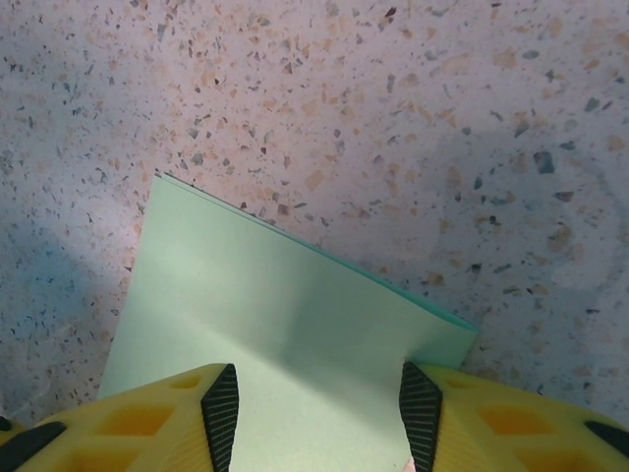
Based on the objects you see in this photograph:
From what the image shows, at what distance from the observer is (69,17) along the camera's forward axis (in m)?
0.115

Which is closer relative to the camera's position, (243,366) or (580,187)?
(580,187)

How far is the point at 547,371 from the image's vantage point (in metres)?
0.082

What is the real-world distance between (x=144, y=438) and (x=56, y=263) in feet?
0.334

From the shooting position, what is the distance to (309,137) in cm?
9.3

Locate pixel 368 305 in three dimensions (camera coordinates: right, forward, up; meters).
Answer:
(0.013, 0.095, -0.016)

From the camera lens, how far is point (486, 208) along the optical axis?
0.081m

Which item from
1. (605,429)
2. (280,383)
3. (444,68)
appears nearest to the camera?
(605,429)

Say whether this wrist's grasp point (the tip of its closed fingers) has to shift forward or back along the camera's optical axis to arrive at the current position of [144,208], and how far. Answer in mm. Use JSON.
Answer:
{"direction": "forward", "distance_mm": 22}

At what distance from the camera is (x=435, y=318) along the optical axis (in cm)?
8.9

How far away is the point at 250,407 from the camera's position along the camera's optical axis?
113mm

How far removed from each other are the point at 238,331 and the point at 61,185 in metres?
0.079

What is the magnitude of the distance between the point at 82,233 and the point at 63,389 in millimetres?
64

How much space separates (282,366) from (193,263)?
0.039 metres

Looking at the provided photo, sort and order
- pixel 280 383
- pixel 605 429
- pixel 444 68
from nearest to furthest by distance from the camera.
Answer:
1. pixel 605 429
2. pixel 444 68
3. pixel 280 383

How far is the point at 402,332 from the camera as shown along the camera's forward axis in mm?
92

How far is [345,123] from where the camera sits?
0.089 m

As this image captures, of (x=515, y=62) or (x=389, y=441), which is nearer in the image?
(x=515, y=62)

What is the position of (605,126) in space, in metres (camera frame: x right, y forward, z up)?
(0.054, 0.071, 0.021)

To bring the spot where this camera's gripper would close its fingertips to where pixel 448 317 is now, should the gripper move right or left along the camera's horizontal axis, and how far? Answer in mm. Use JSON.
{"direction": "right", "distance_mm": 29}

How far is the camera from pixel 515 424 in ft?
0.226

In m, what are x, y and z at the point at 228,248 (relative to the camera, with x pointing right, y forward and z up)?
(-0.024, 0.107, -0.002)

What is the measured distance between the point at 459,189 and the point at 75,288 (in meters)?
0.128

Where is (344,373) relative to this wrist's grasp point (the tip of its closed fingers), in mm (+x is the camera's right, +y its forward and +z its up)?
(6, 7, 0)

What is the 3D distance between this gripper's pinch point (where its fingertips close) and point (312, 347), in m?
0.011

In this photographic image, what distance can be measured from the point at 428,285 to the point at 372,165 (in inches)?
1.19
